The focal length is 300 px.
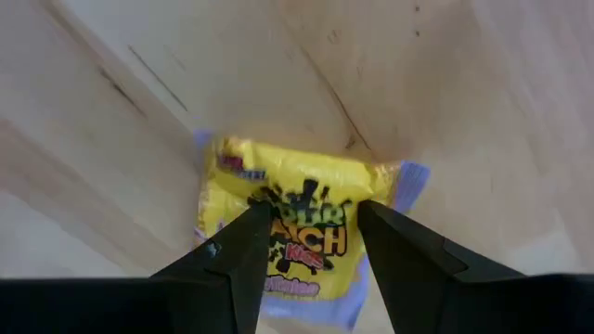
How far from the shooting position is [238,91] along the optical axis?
0.315 ft

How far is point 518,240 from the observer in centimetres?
12.6

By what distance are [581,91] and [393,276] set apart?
0.087 m

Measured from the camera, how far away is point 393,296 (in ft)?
0.272

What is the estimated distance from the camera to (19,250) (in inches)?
4.93

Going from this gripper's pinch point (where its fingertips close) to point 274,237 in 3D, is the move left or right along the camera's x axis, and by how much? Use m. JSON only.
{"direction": "left", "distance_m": 0.018}

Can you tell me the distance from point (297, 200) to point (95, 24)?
0.080 m

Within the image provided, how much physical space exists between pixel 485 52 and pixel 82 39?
0.399 ft

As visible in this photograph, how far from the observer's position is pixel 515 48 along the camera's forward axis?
9.1cm

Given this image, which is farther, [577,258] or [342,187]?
[577,258]

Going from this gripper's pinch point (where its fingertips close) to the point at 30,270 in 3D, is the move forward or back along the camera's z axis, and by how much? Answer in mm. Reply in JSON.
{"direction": "forward", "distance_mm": 22}

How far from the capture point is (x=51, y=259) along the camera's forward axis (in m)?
0.128

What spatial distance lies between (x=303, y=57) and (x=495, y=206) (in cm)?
9.4

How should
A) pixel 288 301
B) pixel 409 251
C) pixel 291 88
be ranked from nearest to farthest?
pixel 409 251 → pixel 291 88 → pixel 288 301

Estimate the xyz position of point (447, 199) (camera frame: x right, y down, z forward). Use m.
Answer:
(0.059, 0.013, 0.116)

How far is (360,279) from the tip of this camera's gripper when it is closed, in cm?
3.3

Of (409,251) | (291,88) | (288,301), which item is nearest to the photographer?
(409,251)

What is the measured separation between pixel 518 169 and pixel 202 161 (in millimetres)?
115

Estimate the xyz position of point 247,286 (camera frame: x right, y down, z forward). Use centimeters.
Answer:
(-1.1, 2.8, 6.9)

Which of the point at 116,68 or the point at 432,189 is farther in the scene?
the point at 432,189

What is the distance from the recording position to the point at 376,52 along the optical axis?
0.299 ft

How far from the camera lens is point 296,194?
0.097 meters

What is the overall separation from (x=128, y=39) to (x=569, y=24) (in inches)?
5.13

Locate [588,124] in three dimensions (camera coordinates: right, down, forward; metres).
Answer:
(0.101, -0.014, 0.102)

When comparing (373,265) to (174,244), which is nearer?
(373,265)

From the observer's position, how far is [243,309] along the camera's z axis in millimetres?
66

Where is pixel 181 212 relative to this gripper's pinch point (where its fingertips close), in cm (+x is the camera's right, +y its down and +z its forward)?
(-5.5, 0.0, 0.8)
